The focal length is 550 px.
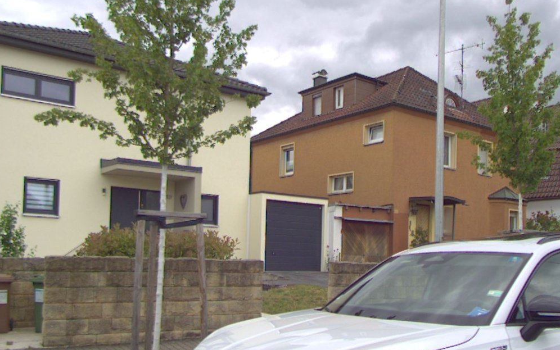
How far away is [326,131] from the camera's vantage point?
2486 centimetres

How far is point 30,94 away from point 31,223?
3475 millimetres

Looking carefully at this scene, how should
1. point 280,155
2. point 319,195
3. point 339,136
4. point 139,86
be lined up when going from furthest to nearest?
point 280,155 > point 339,136 > point 319,195 > point 139,86

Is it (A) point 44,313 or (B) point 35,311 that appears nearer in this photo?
(A) point 44,313

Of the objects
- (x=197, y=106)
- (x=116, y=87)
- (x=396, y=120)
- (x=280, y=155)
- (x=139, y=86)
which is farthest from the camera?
(x=280, y=155)

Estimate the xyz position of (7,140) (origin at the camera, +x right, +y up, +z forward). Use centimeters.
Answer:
(-741, 87, 1524)

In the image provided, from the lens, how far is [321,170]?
24.9 meters

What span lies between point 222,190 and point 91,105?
4.94 meters

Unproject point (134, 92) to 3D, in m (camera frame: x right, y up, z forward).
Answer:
(-1.35, 0.72, 5.23)

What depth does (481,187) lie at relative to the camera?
25204mm

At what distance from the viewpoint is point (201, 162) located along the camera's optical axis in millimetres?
18596

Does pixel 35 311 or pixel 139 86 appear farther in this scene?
pixel 35 311

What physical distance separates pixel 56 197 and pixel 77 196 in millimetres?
572

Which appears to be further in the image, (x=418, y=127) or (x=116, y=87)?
(x=418, y=127)

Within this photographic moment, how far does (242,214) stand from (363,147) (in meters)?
6.35

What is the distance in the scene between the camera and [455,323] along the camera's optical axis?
3.00m

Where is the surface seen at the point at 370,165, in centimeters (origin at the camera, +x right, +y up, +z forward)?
(363, 34, 2244)

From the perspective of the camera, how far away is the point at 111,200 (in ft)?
55.3

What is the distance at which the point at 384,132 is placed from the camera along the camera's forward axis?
866 inches

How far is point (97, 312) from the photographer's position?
8.17m

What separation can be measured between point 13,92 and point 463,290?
1417 centimetres

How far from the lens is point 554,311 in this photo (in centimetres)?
305

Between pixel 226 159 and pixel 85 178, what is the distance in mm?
4880
